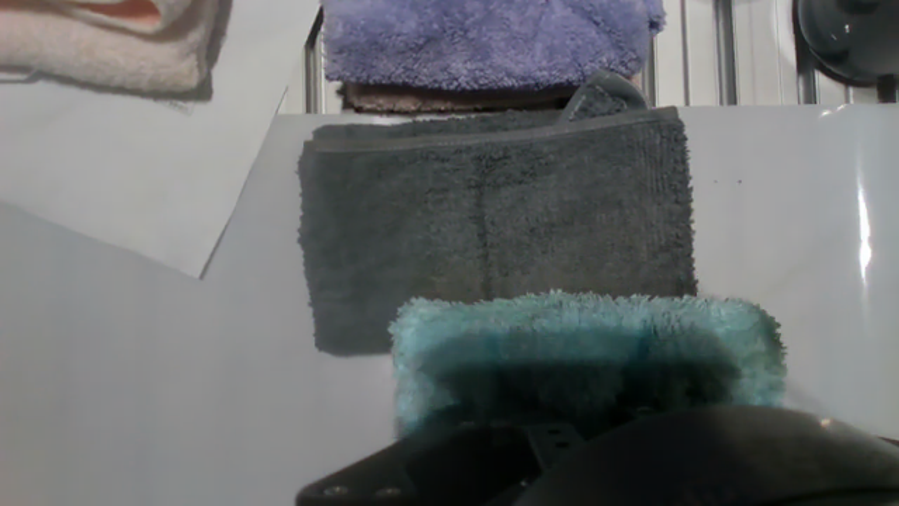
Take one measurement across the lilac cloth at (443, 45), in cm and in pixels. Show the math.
Actual size ~ 14.9 cm
Edges: (325, 45), (648, 45)
Size in the image = 648 - 325 = 323 px
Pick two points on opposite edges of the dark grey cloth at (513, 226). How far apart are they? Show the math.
Actual size ~ 18.3 cm
Edges: (301, 243), (690, 213)
Size in the image = sqrt((690 - 301)**2 + (243 - 213)**2) = 390 px
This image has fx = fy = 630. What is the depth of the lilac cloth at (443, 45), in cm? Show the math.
Distance = focal length * actual size / size in the image = 630 * 14.9 / 323 = 29.1 cm
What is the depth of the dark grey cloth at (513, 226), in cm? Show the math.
Distance = focal length * actual size / size in the image = 630 * 18.3 / 390 = 29.6 cm
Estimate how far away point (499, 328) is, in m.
0.16
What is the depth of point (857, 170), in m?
0.35
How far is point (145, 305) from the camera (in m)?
0.34
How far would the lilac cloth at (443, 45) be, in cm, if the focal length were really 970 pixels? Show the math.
Distance = focal length * actual size / size in the image = 970 * 14.9 / 323 = 44.7 cm
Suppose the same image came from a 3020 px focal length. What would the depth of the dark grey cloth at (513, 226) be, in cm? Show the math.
Distance = focal length * actual size / size in the image = 3020 * 18.3 / 390 = 141.7 cm
